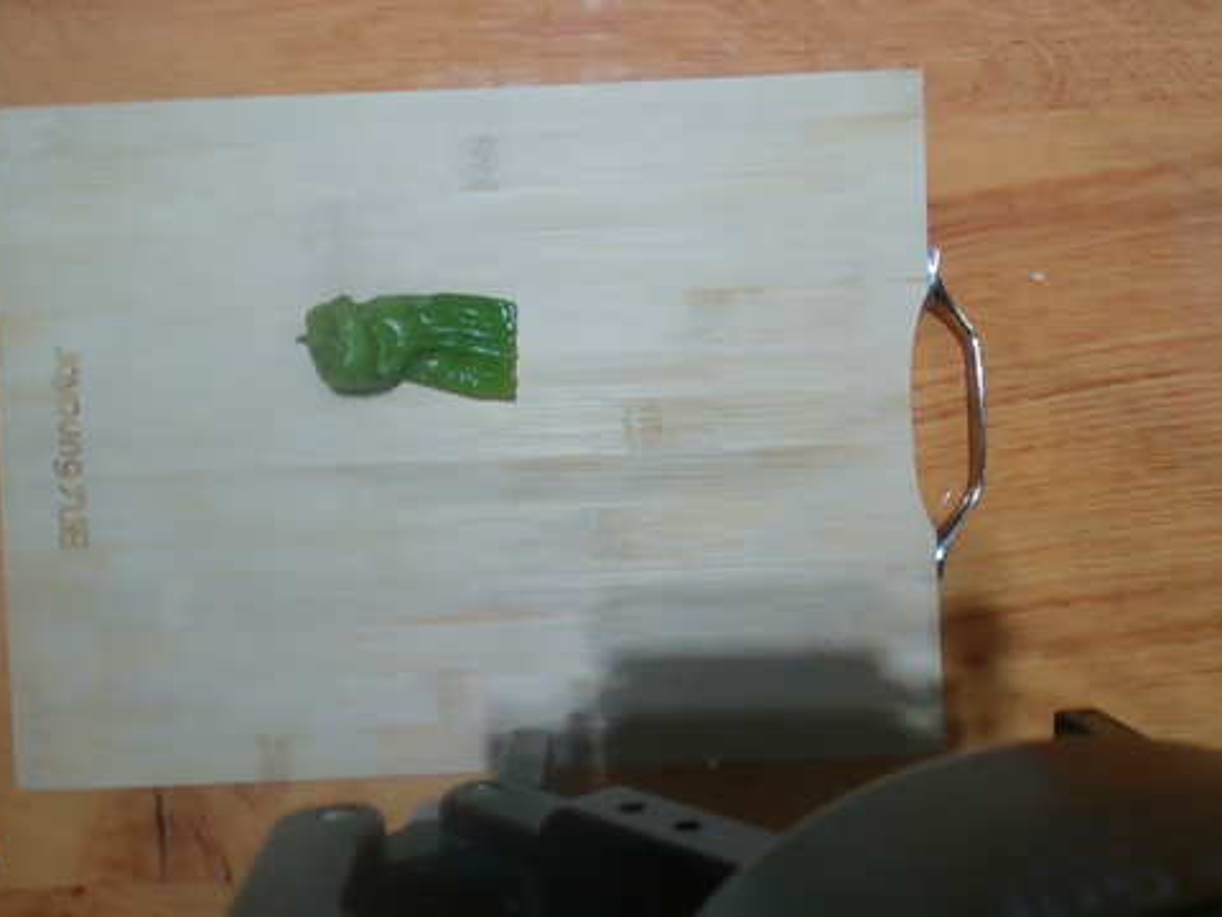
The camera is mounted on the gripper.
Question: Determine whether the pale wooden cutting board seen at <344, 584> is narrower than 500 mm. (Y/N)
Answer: Y

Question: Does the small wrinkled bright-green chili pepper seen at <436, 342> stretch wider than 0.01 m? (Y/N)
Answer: Y

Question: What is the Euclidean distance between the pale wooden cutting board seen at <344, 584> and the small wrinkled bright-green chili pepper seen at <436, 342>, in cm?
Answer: Approximately 9.3 cm.

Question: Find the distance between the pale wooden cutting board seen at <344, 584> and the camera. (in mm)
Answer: 413 mm.

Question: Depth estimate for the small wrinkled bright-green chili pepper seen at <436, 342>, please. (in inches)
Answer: The camera is 15.7 in from the small wrinkled bright-green chili pepper seen at <436, 342>.

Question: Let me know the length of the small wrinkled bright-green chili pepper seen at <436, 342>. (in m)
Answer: 0.070 m end to end.

